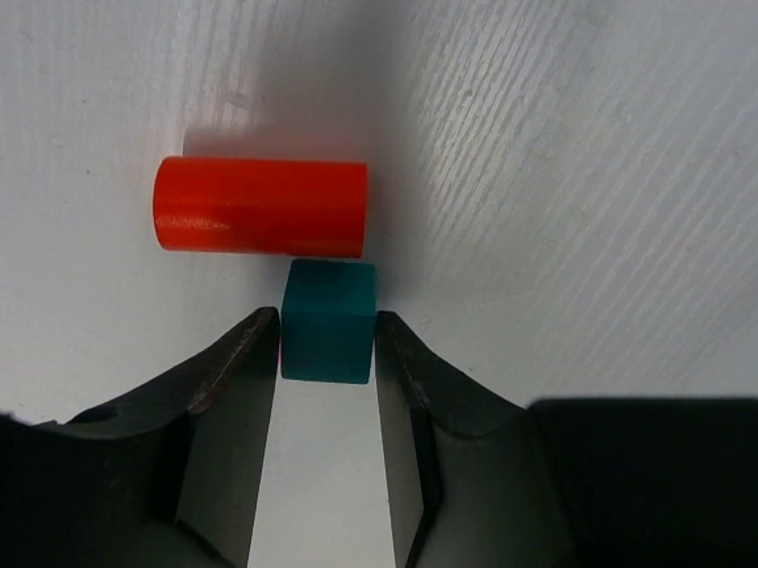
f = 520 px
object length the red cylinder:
4.8 cm
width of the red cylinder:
2.2 cm
